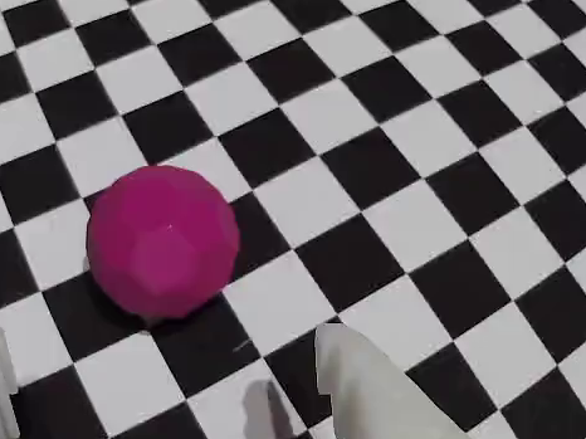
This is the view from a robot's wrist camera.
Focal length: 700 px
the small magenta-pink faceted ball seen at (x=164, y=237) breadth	3.2 centimetres
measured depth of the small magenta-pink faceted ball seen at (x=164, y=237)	13.7 centimetres
